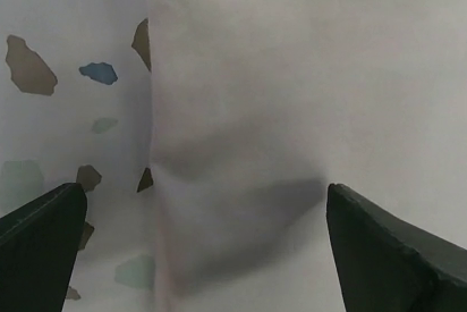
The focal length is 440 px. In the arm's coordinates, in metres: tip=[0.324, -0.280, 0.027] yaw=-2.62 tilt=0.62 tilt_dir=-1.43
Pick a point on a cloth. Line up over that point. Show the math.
Cloth: pixel (378, 39)
Going straight down, the gripper lands at: (198, 181)
Offset right in the picture ≈ 0.066 m
Offset up in the picture ≈ 0.049 m
Picture right, in the arm's axes = (cos(yaw), sin(yaw)) = (cos(-2.62), sin(-2.62)) = (-0.867, -0.498)
Picture up, in the arm's axes = (-sin(yaw), cos(yaw)) = (0.498, -0.867)
Move = offset right × picture right + offset up × picture up = 0.066 × (-0.867, -0.498) + 0.049 × (0.498, -0.867) = (-0.033, -0.075) m
Target = tip + move = (0.324, -0.280) + (-0.033, -0.075) = (0.291, -0.355) m
Distance to move = √((-0.033)² + (-0.075)²) = 0.082 m
Lined up before the move (within 0.02 m)? 0.082 ≥ 0.02, so no
